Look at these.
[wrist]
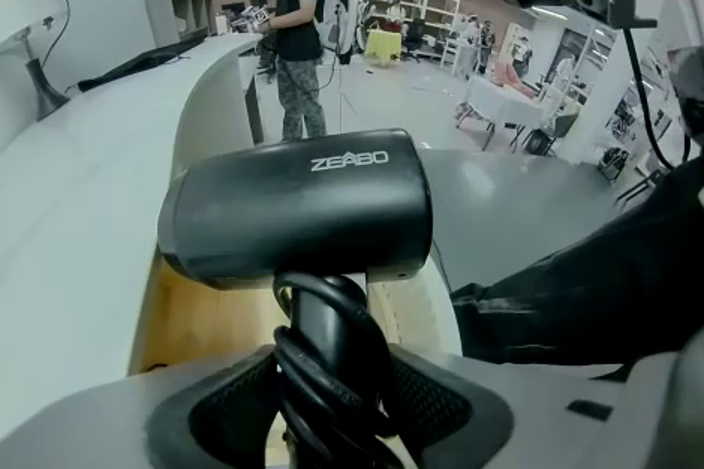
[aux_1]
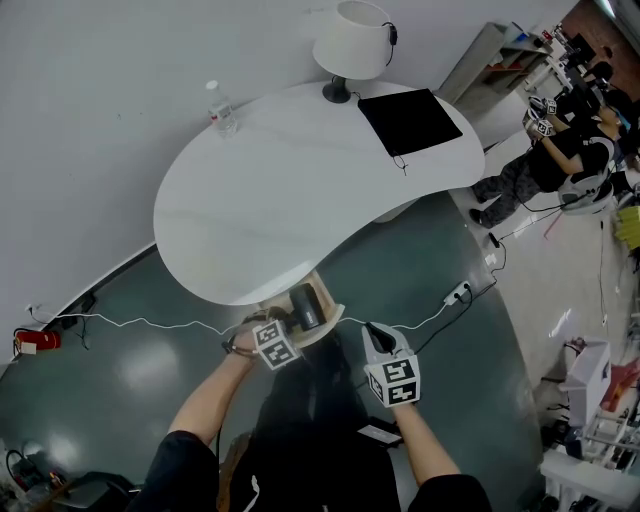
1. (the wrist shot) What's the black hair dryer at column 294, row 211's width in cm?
Something like 6.2 cm.
